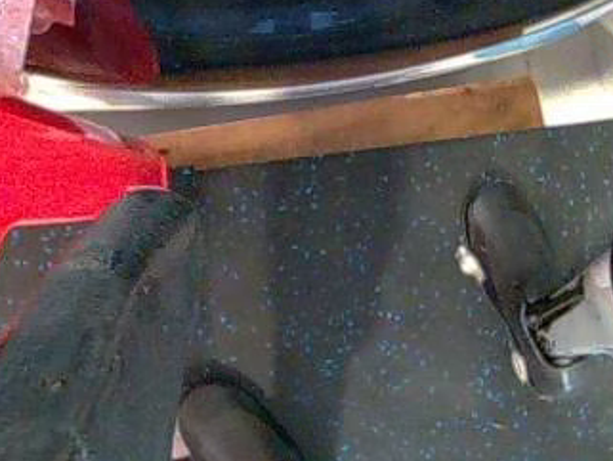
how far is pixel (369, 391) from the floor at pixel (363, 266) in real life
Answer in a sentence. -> The 3D distance between the floor at pixel (363, 266) and pixel (369, 391) comes to 11.1 centimeters.
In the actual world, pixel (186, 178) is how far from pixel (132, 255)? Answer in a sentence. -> Between pixel (186, 178) and pixel (132, 255), the distance is 61.0 centimeters.
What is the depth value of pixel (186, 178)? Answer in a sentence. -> In camera coordinates, pixel (186, 178) has a depth of 68.0 centimeters.
